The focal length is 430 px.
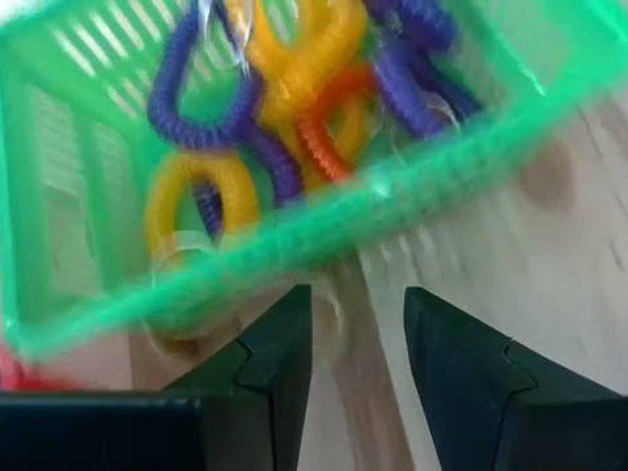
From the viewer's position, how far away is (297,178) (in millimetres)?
134

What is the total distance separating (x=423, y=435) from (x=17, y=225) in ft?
0.405

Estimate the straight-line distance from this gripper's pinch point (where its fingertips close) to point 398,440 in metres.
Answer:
0.042

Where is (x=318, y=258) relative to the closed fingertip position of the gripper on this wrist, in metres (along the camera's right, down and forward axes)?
(-0.011, -0.012, 0.030)

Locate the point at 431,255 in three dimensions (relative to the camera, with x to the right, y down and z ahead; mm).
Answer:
(37, 6, 134)

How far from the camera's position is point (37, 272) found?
10.9cm

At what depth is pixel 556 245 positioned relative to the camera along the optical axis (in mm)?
125

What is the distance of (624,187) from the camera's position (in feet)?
0.411

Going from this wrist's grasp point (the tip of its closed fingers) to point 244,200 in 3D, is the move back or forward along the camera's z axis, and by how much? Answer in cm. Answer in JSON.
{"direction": "forward", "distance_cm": 2.3}

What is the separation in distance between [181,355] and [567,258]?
0.417 ft

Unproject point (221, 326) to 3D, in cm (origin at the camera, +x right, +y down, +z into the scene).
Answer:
(-3.1, 3.1, 14.5)

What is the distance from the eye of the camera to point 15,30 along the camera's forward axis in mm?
139

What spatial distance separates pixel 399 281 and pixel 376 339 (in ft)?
0.064

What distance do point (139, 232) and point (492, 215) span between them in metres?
0.121

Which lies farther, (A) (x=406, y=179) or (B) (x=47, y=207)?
(B) (x=47, y=207)

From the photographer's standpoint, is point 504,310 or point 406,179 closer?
point 406,179

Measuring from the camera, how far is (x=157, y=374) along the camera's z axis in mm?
145

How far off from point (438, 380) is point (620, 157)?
99 millimetres

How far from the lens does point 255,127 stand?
139mm

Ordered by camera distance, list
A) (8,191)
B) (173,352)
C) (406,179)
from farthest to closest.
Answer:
(173,352) → (8,191) → (406,179)

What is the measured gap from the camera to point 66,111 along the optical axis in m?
0.150

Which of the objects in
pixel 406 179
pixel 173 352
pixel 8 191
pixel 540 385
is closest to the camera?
pixel 540 385

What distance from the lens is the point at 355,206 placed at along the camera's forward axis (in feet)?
0.293

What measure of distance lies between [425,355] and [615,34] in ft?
0.248

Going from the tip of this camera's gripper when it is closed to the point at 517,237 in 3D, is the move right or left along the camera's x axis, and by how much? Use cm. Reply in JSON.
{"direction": "right", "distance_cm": 5.0}

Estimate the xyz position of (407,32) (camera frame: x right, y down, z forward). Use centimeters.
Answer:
(2.9, -6.3, 13.0)

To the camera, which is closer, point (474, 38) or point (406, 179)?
point (406, 179)
